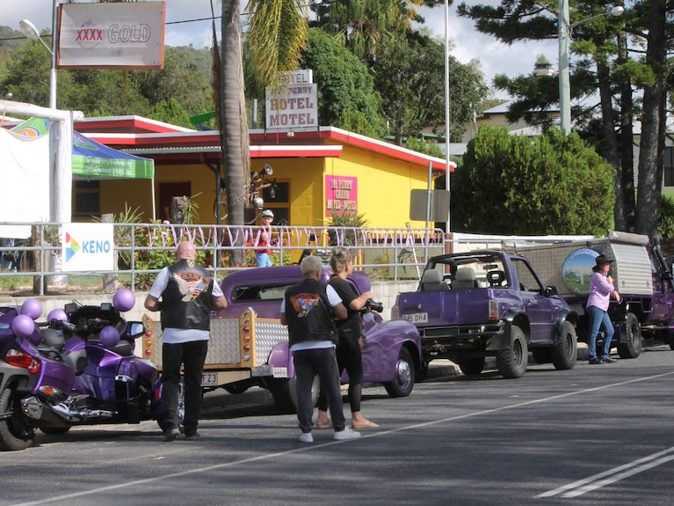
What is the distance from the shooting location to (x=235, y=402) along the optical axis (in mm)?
14771

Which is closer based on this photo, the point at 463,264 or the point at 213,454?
the point at 213,454

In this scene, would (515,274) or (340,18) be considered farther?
(340,18)

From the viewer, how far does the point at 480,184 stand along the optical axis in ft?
131

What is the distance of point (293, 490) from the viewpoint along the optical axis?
7.92m

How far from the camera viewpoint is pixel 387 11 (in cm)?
2223

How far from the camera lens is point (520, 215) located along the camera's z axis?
38.8 meters

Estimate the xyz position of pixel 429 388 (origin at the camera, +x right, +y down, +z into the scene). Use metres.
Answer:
(1.30, 1.90, 15.68)

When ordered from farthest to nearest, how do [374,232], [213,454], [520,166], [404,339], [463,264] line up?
1. [520,166]
2. [374,232]
3. [463,264]
4. [404,339]
5. [213,454]

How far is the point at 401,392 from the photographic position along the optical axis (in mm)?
14179

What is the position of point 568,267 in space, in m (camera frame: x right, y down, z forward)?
(4.11, 0.26, 19.80)

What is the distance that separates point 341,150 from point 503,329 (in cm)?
1547

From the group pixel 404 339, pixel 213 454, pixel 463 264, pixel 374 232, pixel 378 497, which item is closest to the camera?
pixel 378 497

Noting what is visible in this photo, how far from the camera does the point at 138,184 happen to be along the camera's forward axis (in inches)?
1263

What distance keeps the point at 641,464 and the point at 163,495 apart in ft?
11.9

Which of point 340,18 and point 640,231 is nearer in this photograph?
point 640,231

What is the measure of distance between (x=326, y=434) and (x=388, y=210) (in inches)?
953

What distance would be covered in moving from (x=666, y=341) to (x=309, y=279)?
1349 centimetres

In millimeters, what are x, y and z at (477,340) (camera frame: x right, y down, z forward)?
(1987, 1229, 15783)

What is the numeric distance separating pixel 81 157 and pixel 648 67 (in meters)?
21.8

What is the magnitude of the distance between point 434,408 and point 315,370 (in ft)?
8.60

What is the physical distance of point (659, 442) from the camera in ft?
31.3

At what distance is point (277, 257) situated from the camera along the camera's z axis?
20320 mm
